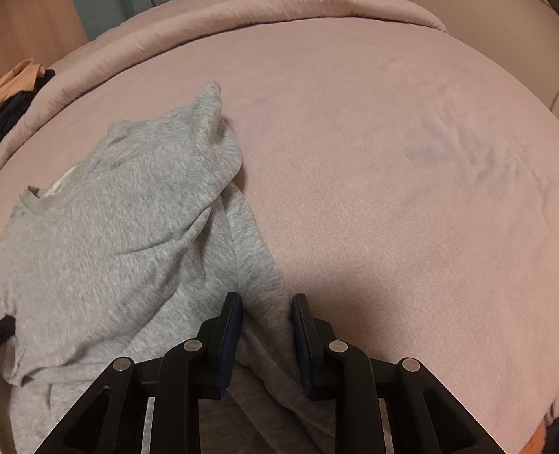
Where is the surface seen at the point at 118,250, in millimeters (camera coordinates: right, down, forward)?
(-95, 13, 121)

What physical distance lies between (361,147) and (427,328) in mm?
124

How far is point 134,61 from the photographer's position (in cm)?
34.7

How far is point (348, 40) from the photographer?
293 millimetres

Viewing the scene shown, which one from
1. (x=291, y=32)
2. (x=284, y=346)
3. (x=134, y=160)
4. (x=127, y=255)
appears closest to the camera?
(x=284, y=346)

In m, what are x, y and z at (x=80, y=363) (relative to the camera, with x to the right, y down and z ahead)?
(-0.118, 0.080, 0.091)

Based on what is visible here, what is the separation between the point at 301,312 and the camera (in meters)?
0.094

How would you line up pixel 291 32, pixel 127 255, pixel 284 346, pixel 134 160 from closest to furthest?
pixel 284 346 → pixel 127 255 → pixel 134 160 → pixel 291 32

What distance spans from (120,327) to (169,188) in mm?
81

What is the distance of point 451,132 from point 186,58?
39.1cm

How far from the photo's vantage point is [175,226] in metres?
0.116

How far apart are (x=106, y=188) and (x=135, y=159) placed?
30 mm

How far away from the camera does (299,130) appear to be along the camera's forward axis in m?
0.175

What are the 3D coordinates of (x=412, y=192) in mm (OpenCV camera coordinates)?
(84, -23, 138)

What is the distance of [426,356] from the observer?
8.9cm

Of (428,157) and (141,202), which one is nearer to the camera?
(141,202)

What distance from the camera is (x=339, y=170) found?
15.1 cm

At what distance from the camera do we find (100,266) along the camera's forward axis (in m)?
0.117

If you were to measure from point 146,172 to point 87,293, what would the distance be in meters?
0.086

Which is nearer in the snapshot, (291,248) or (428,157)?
(291,248)

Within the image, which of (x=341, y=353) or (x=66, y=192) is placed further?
(x=66, y=192)

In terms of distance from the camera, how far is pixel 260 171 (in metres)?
0.156

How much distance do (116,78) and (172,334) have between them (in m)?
0.512
